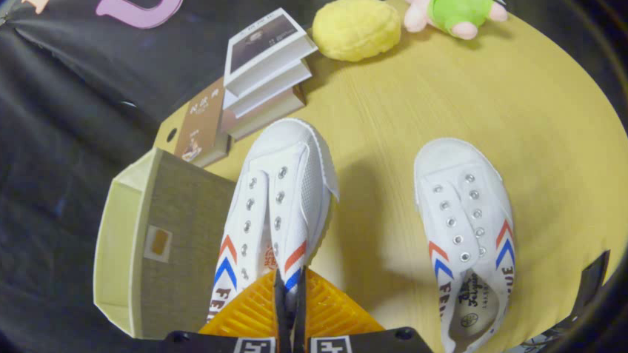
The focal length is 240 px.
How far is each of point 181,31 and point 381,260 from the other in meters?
0.926

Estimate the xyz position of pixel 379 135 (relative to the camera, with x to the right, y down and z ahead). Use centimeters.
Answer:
(8.9, -6.4, 31.6)

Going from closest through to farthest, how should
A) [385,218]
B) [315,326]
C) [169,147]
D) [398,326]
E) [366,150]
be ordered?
[315,326], [398,326], [385,218], [366,150], [169,147]

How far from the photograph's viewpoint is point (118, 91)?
71.5 cm

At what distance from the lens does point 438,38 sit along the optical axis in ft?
1.063

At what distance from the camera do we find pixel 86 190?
0.589m

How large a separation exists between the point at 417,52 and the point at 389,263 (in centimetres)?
37.5

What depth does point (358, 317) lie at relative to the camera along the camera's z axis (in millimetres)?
89

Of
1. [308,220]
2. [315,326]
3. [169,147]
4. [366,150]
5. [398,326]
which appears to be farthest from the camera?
[169,147]

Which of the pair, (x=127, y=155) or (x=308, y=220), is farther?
(x=127, y=155)

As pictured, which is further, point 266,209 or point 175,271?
point 175,271

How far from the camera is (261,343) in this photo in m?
0.062

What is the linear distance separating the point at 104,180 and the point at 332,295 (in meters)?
0.972

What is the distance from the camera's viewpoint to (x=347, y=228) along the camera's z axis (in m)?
0.284

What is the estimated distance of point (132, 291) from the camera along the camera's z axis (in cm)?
16.0

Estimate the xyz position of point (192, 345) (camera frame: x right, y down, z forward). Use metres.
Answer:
(-0.039, 0.066, 0.055)

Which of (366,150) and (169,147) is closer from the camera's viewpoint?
(366,150)

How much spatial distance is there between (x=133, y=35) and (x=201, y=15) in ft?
0.914

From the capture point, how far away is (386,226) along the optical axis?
261mm

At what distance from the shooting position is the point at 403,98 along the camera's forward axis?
31.8cm

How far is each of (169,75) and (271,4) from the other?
49.5 centimetres

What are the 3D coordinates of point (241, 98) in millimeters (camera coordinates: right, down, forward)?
(-122, -155, 386)

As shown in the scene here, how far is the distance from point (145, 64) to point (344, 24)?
797 mm
